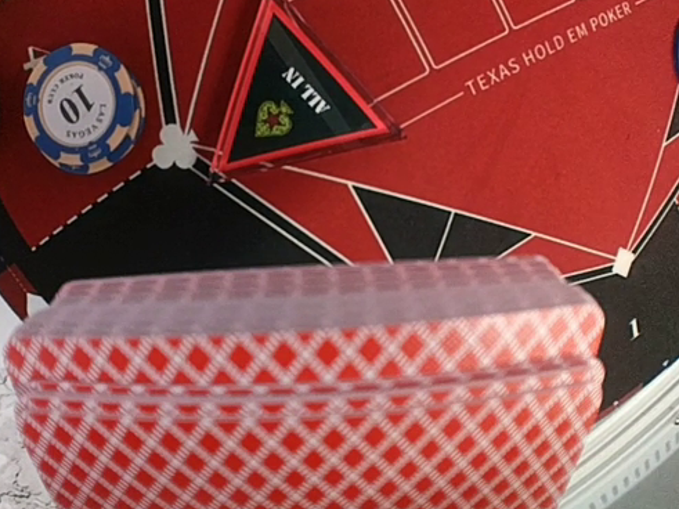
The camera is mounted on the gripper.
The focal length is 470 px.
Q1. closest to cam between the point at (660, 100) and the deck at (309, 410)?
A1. The deck at (309, 410).

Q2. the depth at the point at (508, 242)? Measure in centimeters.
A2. 18.6 cm.

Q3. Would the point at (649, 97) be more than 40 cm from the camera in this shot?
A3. No.

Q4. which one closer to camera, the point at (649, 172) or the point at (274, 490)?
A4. The point at (274, 490).

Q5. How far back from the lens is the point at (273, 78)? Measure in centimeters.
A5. 14.4 cm.

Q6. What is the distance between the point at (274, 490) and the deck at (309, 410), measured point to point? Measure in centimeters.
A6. 1.2 cm.

